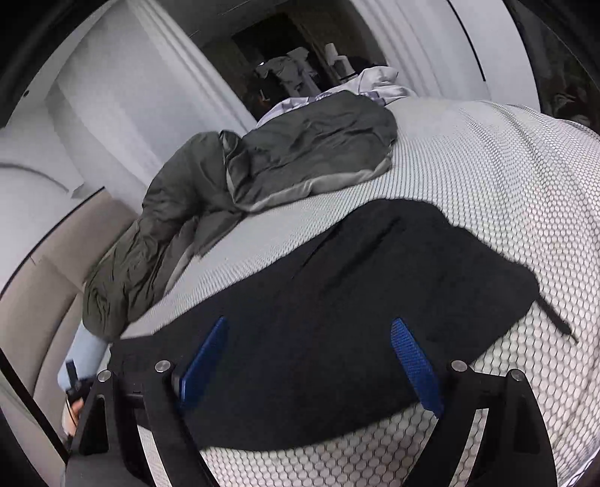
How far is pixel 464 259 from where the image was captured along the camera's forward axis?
0.573 feet

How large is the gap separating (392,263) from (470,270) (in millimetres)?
81

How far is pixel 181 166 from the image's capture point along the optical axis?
713mm

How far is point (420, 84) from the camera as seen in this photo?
3.928ft

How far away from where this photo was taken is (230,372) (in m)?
0.252

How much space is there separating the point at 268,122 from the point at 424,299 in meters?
1.003

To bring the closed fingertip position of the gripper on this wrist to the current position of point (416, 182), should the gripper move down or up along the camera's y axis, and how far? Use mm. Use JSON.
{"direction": "up", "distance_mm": 164}

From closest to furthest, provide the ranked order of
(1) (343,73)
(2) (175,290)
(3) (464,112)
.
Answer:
(3) (464,112)
(2) (175,290)
(1) (343,73)

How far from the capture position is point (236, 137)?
0.720 meters

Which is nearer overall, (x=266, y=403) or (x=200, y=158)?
(x=266, y=403)

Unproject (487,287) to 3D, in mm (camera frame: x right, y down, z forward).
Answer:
(143, 24, 144)

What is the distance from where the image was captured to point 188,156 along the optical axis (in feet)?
2.264

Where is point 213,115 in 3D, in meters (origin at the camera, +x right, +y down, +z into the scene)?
(-0.702, -1.042, 1.356)

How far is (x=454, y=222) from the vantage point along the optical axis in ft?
0.815

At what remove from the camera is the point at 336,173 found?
484 millimetres

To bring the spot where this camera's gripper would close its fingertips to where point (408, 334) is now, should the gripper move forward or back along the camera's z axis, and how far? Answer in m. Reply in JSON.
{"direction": "back", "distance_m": 0.035}

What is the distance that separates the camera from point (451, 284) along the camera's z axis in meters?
0.169

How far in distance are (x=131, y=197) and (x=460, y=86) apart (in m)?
2.992

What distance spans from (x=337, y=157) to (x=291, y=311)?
1.290 ft

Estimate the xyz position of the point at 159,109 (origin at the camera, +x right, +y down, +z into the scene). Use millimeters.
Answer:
(-1243, -1230, 1319)

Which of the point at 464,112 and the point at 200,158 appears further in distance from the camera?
the point at 200,158

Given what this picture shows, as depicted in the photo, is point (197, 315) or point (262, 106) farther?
point (262, 106)

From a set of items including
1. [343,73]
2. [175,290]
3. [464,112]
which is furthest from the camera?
[343,73]

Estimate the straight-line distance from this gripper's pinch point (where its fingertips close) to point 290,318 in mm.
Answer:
141

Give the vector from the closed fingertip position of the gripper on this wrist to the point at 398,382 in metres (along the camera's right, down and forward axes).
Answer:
(0.067, 0.059, 0.019)

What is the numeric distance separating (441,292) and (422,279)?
2.4 centimetres

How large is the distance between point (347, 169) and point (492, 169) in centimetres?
30.2
